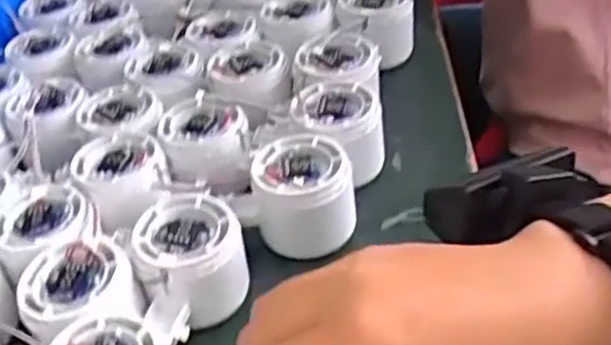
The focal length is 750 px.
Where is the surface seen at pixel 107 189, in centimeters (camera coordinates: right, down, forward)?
(-11.8, 1.0, 43.9)

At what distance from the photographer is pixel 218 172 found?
0.47m

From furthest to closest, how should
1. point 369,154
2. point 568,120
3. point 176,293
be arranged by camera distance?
point 568,120, point 369,154, point 176,293

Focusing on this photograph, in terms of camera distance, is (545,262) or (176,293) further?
(176,293)

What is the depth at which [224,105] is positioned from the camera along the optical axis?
0.49m

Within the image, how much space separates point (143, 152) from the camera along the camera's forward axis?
1.514 feet

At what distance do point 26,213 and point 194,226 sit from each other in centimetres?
10.6

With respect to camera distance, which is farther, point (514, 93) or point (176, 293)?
point (514, 93)

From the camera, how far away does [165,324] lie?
394 mm

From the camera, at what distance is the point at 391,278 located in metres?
0.27

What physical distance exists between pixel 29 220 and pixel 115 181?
0.175 feet

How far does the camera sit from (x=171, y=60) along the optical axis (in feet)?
1.80

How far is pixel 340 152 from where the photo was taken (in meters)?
0.43

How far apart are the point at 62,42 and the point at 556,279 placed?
453mm

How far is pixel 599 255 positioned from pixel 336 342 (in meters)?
0.11

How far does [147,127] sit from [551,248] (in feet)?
0.90

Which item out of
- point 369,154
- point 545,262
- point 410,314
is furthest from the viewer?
point 369,154

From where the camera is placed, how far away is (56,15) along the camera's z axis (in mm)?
629

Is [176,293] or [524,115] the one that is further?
[524,115]

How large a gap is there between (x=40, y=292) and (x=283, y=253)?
138 millimetres

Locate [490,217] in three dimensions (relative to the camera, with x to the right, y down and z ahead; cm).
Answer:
(7.7, 1.9, 31.3)

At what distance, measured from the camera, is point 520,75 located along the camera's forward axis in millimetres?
785

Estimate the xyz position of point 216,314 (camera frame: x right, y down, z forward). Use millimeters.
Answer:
(-47, 76, 397)
